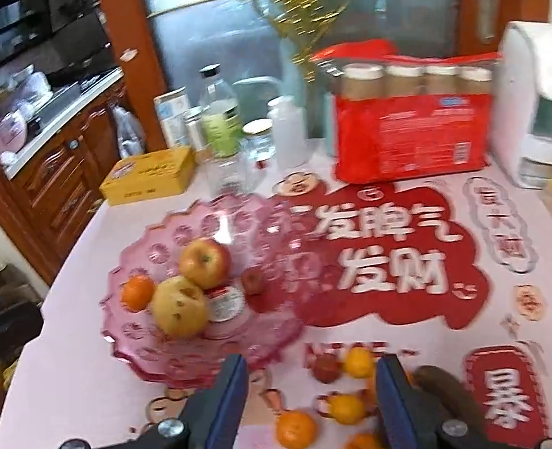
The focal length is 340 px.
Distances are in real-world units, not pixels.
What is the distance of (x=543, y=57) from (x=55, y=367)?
0.826m

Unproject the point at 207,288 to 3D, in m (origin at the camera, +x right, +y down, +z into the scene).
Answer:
(-0.090, 0.082, 0.436)

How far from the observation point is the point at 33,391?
14.22 inches

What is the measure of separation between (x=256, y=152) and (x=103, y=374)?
0.470 m

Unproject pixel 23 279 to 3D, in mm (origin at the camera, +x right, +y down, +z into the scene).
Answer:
(-1134, 192, 1203)

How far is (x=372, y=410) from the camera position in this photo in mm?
292

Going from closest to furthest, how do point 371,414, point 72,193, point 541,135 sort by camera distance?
point 371,414
point 541,135
point 72,193

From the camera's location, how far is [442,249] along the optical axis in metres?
0.430

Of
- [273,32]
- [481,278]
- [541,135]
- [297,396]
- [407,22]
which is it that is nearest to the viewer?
[297,396]

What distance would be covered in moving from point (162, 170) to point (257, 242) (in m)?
0.275

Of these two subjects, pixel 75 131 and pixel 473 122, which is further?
pixel 75 131

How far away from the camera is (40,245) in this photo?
1124 millimetres

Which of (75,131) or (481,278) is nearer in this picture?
(481,278)

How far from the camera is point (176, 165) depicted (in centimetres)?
61.6

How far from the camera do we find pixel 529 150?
436 millimetres

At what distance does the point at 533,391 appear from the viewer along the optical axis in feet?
0.848

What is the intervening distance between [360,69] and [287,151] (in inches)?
8.33

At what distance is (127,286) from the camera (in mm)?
372

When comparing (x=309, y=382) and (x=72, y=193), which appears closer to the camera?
(x=309, y=382)

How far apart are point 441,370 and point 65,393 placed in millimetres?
466

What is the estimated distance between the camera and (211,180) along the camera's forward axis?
23.11 inches

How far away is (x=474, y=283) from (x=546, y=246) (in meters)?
0.160

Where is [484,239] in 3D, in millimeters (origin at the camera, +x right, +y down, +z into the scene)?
(299, 13, 429)
